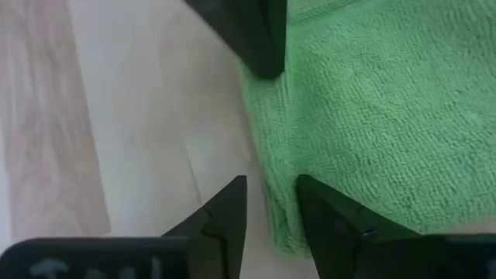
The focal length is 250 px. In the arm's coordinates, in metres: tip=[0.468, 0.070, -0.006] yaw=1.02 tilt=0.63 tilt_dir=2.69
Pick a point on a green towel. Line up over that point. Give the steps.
Green towel: at (373, 119)
Spot straight below the gripper: (272, 183)
Gap right in the picture ≈ 0.045 m
Gap up in the picture ≈ 0.028 m
Picture right, in the arm's axes = (cos(yaw), sin(yaw)) = (cos(1.02), sin(1.02)) = (0.523, 0.852)
Picture up, in the arm's axes = (-sin(yaw), cos(yaw)) = (-0.852, 0.523)
Move = gap right · picture right + gap up · picture up = 0.045 · (0.523, 0.852) + 0.028 · (-0.852, 0.523) = (0.000, 0.053) m
New position = tip + move = (0.468, 0.070) + (0.000, 0.053) = (0.468, 0.123) m
Length of the move = √(0.000² + 0.053²) = 0.053 m
Lined up before the move (within 0.02 m)? 0.053 ≥ 0.02, so no
